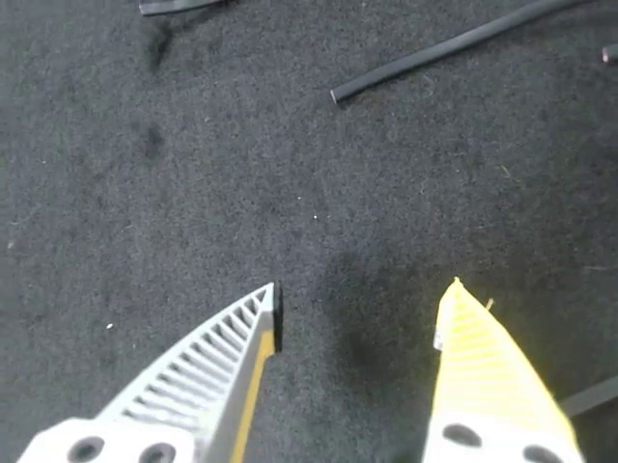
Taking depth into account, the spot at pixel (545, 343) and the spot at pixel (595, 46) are 9 cm apart.
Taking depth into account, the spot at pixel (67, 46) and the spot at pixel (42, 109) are 3 cm apart.
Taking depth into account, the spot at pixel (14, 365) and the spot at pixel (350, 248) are 15 cm apart.
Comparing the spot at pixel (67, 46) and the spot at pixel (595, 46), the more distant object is the spot at pixel (67, 46).
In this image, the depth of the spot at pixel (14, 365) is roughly 18 cm.
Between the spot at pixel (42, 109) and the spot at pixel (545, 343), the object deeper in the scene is the spot at pixel (42, 109).
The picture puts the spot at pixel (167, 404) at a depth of 8 cm.
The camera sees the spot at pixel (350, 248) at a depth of 15 cm.
